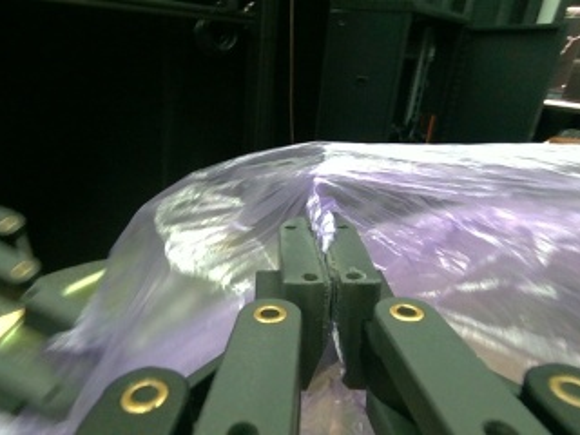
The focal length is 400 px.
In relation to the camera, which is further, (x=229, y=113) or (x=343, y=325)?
(x=229, y=113)

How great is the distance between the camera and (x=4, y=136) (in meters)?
0.994

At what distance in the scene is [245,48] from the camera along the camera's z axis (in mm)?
1385

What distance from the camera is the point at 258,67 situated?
54.85 inches

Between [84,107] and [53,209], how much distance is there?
1.019 feet

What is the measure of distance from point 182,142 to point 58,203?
437mm

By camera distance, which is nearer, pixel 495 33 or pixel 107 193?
pixel 107 193

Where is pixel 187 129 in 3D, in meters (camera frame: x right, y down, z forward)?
(-0.355, -0.305, 1.355)

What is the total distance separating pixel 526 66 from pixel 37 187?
1657 mm

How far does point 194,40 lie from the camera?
4.108ft

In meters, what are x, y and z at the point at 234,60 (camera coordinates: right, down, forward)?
(-0.194, -0.550, 1.373)

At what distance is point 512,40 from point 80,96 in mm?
1497

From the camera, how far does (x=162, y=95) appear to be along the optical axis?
1245 millimetres

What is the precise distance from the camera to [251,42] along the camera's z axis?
137.5 centimetres

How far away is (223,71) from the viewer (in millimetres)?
1364

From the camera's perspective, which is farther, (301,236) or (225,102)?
(225,102)

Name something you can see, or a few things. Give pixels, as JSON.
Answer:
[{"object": "film", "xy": [484, 236]}]

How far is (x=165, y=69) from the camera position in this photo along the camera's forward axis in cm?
122.6
